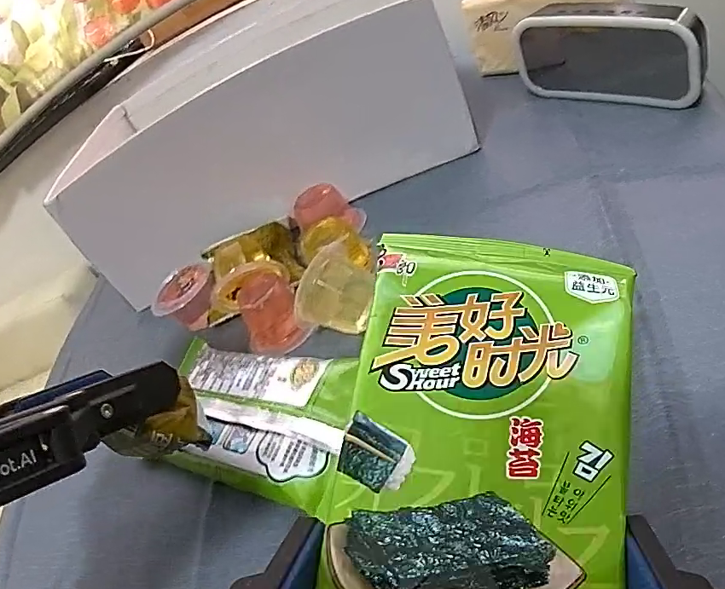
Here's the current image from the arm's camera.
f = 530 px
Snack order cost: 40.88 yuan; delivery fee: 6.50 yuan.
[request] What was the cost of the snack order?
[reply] 40.88 yuan.
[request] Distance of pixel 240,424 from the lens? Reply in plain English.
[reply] Around 233 mm.
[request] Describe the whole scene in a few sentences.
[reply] Two green snack packets lie on a grey cloth-covered surface, with a group of small jelly cups in pink and yellow behind them. A white box stands further back, and a dark device with a pale rim sits at the upper right. Parts of a gripper show at the edges, and a black gripper arm reaches in from the left with a crinkled golden wrapper at its tip.
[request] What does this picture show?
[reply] It shows packaged snacks and small jelly cups on a grey surface in front of a white box, with robot gripper parts in view.
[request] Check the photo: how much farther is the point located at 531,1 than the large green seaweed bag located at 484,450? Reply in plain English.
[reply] 254 mm.
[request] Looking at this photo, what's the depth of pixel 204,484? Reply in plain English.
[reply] I'd estimate 242 mm.
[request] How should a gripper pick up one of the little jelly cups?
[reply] Gently, by the sides, without squeezing hard.
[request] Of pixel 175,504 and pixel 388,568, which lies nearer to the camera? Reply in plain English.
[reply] Pixel 388,568, by the look of it.
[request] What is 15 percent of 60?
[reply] 15 percent of 60 is 9.
